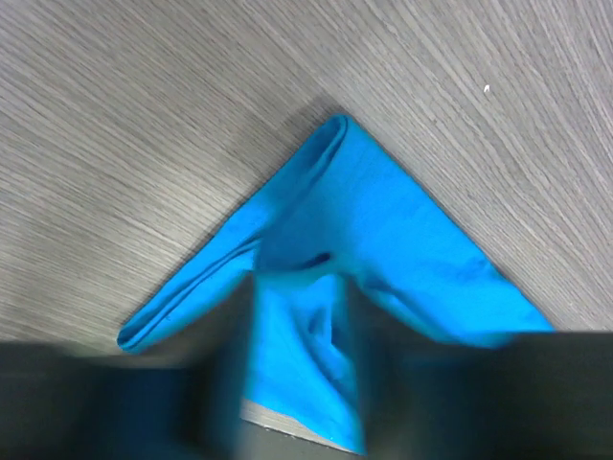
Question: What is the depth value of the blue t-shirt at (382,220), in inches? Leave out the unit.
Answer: 8.5

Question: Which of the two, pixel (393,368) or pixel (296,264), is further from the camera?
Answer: pixel (296,264)

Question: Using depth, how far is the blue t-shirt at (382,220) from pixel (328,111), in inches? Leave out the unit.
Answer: 2.8

